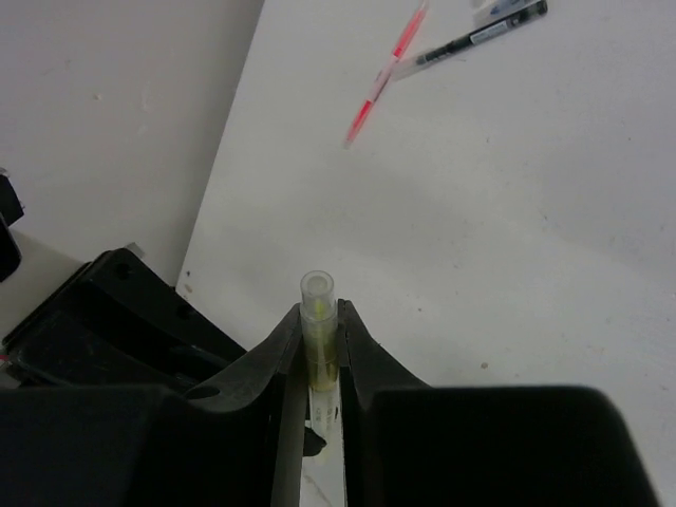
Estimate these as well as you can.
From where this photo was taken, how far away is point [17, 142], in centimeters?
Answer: 55.0
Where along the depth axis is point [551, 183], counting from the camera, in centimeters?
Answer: 28.9
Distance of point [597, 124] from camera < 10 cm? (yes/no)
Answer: no
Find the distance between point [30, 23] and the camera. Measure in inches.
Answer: 20.5
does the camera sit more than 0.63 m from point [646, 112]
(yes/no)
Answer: no
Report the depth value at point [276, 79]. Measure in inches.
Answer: 22.2
